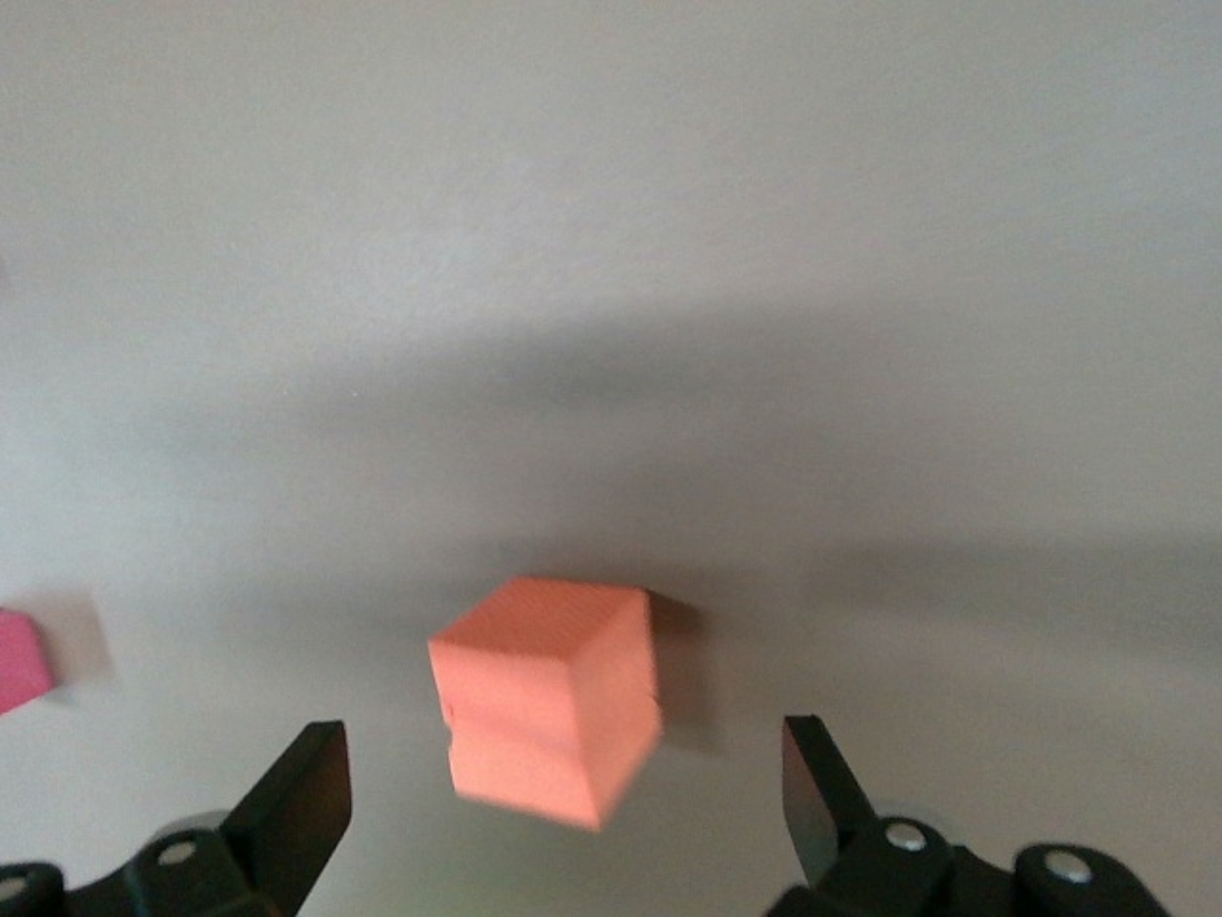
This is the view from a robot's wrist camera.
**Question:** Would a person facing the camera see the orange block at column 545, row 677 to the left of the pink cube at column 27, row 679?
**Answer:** yes

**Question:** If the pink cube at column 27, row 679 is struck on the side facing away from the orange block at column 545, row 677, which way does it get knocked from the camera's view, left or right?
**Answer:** right

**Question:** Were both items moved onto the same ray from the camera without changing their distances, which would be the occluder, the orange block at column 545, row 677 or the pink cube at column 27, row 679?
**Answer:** the orange block

